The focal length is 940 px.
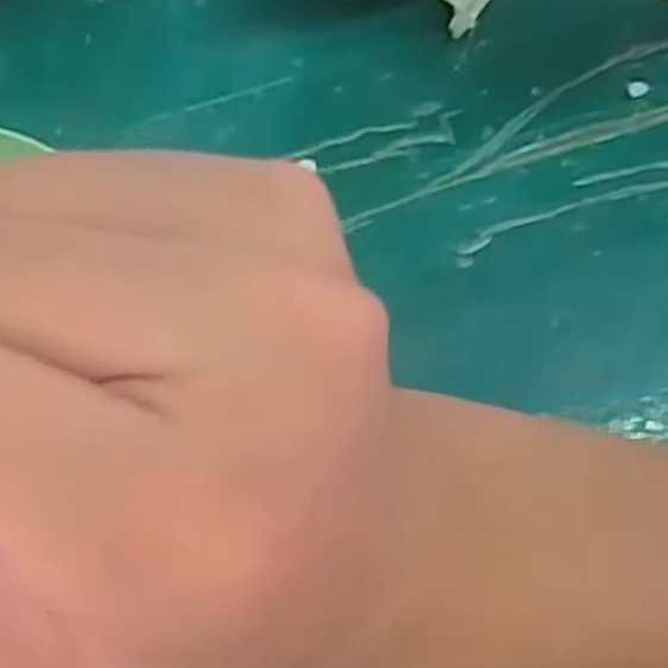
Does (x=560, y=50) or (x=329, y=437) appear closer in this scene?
(x=329, y=437)

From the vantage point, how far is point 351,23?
11.16 inches

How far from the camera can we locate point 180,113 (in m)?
0.271

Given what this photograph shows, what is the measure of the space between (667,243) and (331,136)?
0.098 m

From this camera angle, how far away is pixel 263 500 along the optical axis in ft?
0.321

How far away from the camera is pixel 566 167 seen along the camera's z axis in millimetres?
279

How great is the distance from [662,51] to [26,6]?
18.5 cm

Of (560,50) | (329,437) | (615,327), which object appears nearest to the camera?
(329,437)

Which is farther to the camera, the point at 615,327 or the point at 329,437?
the point at 615,327

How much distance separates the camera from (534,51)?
0.291 meters

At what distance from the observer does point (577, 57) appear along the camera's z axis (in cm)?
29.1

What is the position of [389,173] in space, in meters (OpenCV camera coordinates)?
(0.015, -0.044, 0.271)

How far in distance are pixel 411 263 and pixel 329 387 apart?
160mm

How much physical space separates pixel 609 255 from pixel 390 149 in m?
0.067

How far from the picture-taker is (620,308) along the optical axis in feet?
0.872

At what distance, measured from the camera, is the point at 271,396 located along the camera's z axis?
0.103 meters

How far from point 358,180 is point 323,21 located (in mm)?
51

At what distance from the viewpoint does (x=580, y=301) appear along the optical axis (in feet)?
0.868

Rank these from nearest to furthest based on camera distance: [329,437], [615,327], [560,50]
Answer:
[329,437]
[615,327]
[560,50]

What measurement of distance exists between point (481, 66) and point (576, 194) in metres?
0.047

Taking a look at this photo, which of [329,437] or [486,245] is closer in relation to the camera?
[329,437]

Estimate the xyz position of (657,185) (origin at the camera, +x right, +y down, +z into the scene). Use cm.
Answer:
(9.0, -4.1, 28.0)

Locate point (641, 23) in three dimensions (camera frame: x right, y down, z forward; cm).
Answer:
(8.9, -9.0, 29.7)
